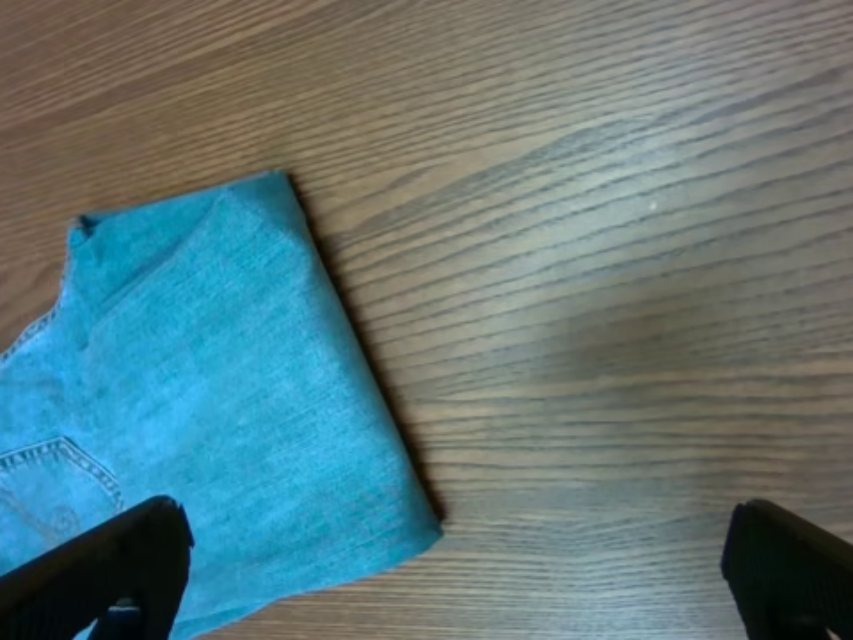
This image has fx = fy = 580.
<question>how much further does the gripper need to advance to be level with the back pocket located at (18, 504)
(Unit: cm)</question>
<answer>22.7</answer>
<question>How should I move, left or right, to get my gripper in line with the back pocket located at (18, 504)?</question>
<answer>left</answer>
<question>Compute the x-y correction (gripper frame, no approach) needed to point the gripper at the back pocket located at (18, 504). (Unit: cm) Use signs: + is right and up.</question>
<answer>(-30.0, -20.6)</answer>
